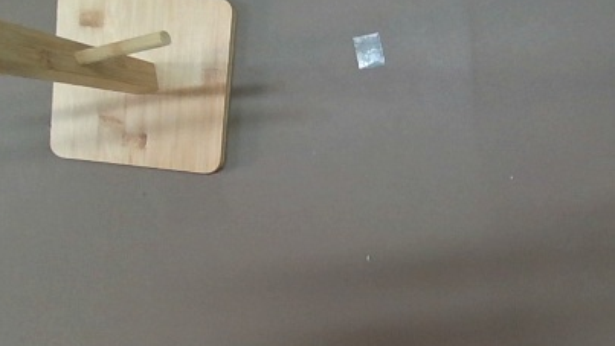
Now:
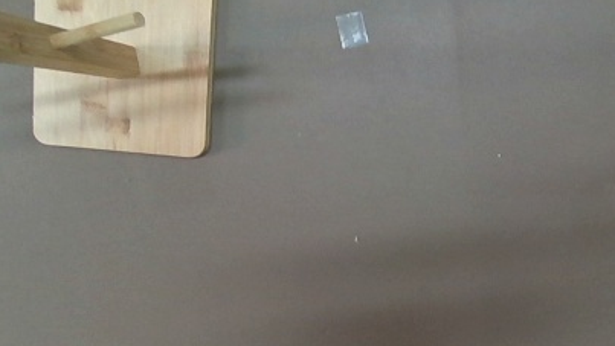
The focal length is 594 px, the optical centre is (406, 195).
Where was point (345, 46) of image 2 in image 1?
[362, 67]
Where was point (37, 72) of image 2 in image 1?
[57, 86]
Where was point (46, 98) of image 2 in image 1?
[64, 112]
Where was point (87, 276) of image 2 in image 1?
[99, 289]
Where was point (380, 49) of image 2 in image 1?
[396, 70]
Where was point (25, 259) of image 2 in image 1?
[37, 271]
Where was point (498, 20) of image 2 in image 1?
[513, 44]
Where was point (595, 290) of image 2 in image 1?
[605, 313]
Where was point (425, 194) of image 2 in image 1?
[437, 214]
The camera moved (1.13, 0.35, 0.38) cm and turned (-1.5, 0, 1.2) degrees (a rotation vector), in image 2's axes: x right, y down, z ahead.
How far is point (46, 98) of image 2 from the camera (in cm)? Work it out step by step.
In image 1: (64, 112)
Lens distortion: small
With the camera's turn undone = (64, 112) rotated by (1.5, 0, -1.2) degrees = (61, 103)
Disparity in x = 61 - 46 = 15 px
Pixels from centre = 61 - 406 = -345 px
Depth = (focal length · move right - pixels from centre · move ahead) / disparity = (594 · 1.13 - (-345) · 0.38) / 15 = (671.22 - (-131.1)) / 15 = 802.32 / 15 = 53.5 cm
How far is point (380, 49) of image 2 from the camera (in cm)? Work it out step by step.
In image 1: (396, 70)
Lens distortion: small
With the camera's turn undone = (396, 70) rotated by (1.5, 0, -1.2) degrees = (393, 54)
Disparity in x = 393 - 380 = 13 px
Pixels from centre = 393 - 406 = -13 px
Depth = (focal length · move right - pixels from centre · move ahead) / disparity = (594 · 1.13 - (-13) · 0.38) / 13 = (671.22 - (-4.94)) / 13 = 676.16 / 13 = 52.0 cm
